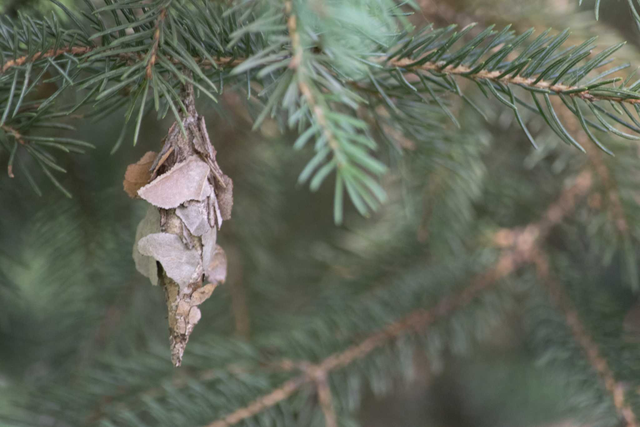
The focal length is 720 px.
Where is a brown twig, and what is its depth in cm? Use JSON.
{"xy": [155, 43], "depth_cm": 15.2}
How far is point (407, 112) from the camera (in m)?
0.20
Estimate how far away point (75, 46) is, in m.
0.17
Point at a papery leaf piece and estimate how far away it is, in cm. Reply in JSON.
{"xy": [141, 233], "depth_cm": 15.6}
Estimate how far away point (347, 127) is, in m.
0.13
